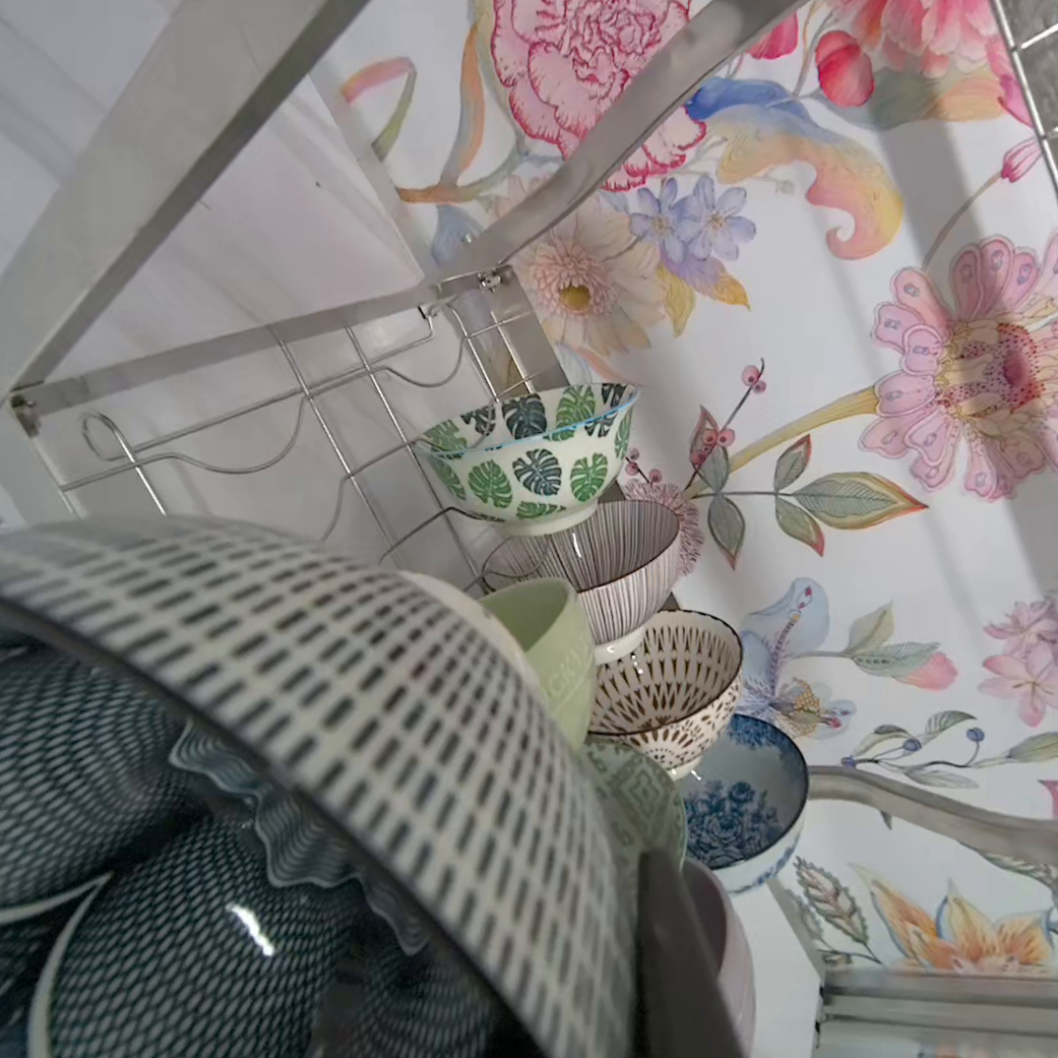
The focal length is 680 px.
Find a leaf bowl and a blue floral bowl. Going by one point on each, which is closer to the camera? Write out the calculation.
Leaf bowl: at (523, 459), depth ≈ 31.1 cm
Blue floral bowl: at (747, 781), depth ≈ 43.5 cm
Depths: 31.1 < 43.5
Closer: leaf bowl
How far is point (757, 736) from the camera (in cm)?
43.1
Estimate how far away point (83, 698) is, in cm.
10.4
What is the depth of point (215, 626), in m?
0.061
